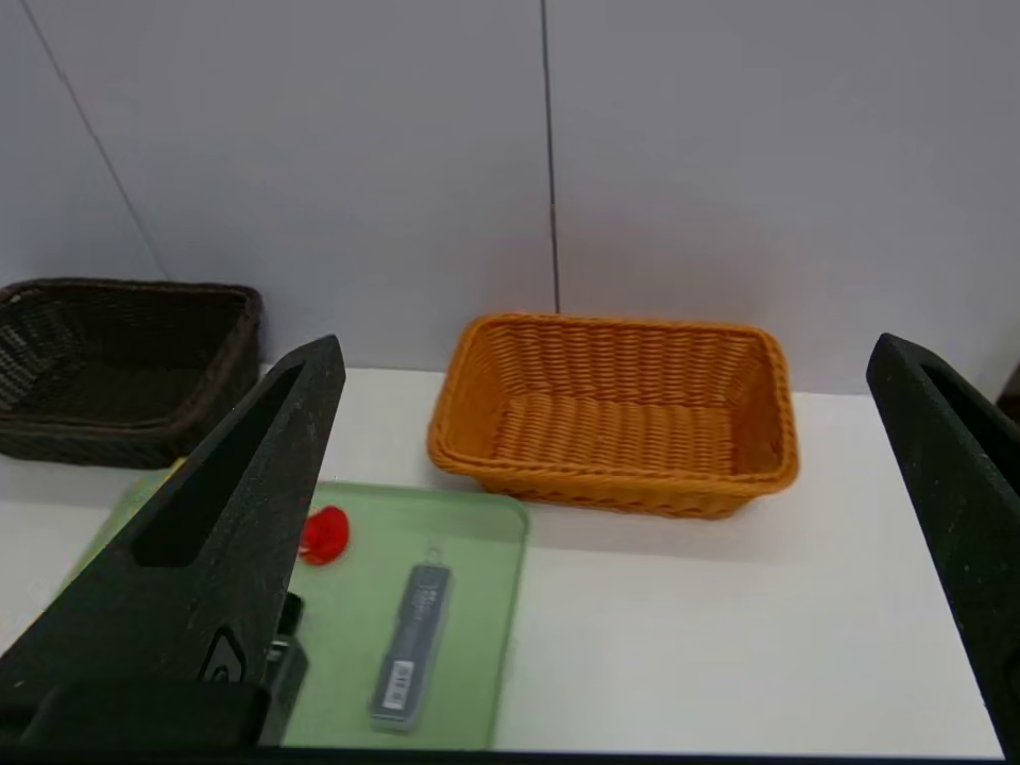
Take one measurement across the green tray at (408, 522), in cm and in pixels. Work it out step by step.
Physical size ≈ 16.2 cm
Edges: (304, 613), (509, 629)
Size in pixels = √((509 − 304)² + (629 − 613)²) = 206 px
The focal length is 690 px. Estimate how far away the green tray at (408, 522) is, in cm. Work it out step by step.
Depth = focal length × physical size / size in pixels = 690 × 16.2 / 206 = 54.3 cm
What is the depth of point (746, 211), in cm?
56.5
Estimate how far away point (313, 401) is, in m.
0.106
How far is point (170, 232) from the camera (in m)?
0.654
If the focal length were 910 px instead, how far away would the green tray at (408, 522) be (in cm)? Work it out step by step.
Depth = focal length × physical size / size in pixels = 910 × 16.2 / 206 = 71.6 cm
